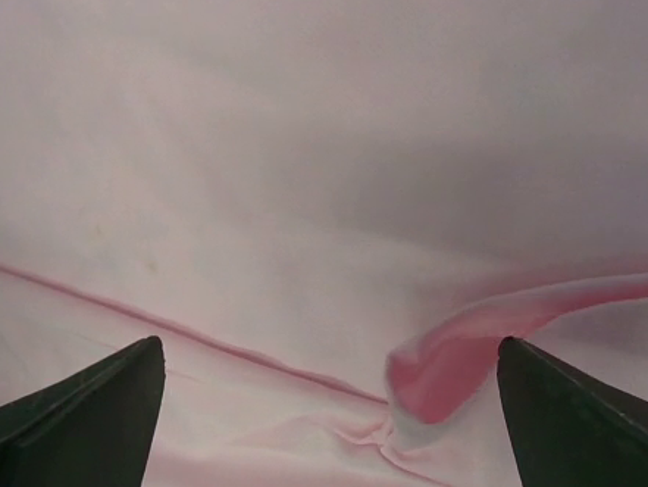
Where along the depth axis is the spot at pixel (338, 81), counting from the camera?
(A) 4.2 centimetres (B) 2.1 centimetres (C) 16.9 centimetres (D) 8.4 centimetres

(C) 16.9 centimetres

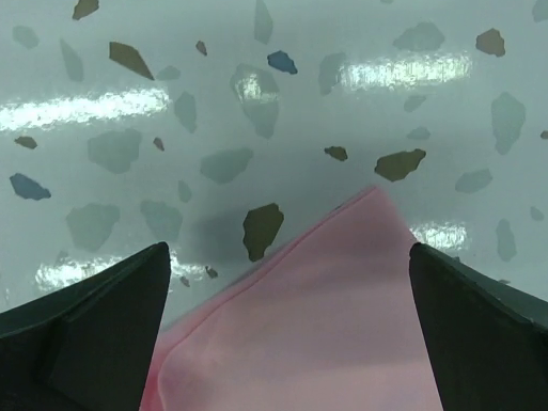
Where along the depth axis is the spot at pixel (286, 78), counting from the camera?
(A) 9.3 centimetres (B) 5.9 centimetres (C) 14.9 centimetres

(C) 14.9 centimetres

